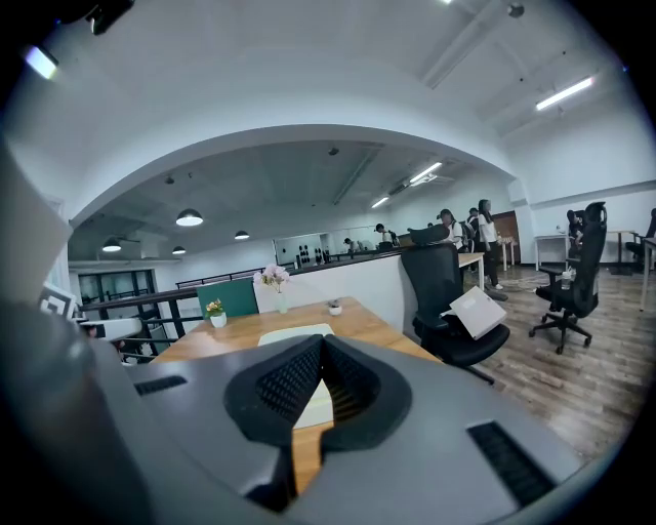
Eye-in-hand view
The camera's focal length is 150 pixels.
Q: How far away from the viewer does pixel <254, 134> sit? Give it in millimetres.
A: The camera is 1011 mm from pixel <254, 134>.
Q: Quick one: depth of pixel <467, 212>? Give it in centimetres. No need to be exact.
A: About 346 cm.
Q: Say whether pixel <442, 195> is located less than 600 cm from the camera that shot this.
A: yes
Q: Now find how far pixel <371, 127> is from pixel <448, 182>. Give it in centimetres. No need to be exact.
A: That's roughly 454 cm.
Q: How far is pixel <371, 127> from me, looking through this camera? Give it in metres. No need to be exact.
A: The depth is 1.14 m.
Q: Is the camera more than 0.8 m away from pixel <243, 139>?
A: yes
